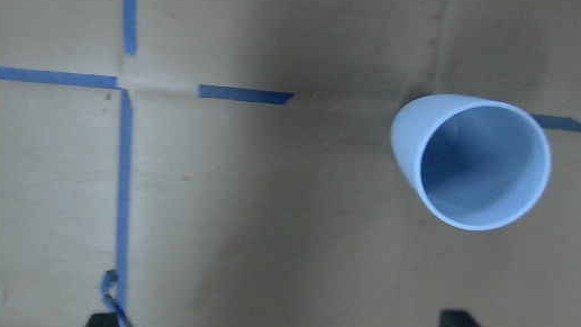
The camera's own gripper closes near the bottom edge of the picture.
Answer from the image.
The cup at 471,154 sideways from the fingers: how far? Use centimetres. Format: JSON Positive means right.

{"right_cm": 15.6}

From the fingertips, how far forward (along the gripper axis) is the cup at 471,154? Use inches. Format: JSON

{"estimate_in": 8.8}

